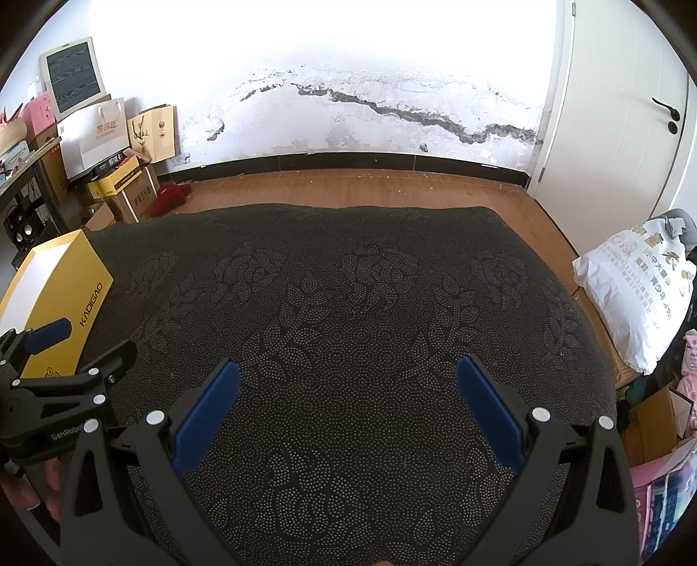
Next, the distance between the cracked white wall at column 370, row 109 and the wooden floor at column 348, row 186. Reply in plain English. I'd say 46.0 cm.
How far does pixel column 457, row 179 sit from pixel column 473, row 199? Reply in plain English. Roughly 22.4 cm.
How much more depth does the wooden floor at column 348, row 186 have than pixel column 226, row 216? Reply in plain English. Approximately 92.2 cm.
